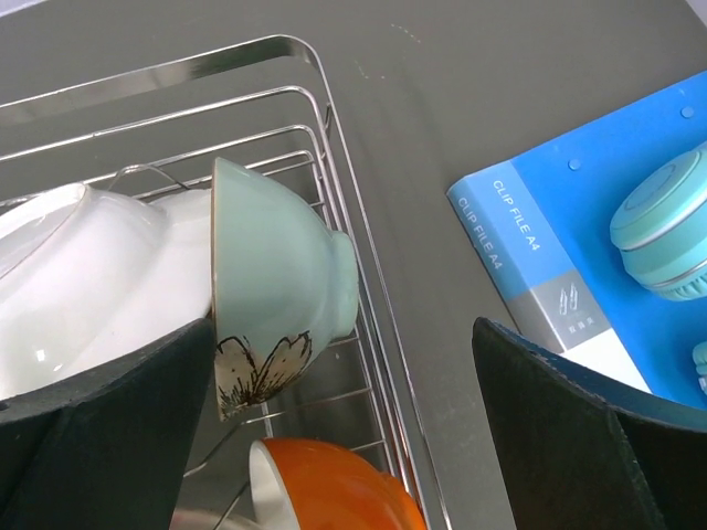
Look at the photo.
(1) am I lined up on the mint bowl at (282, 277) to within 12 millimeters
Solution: no
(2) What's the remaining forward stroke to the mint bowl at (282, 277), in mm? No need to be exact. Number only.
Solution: 16
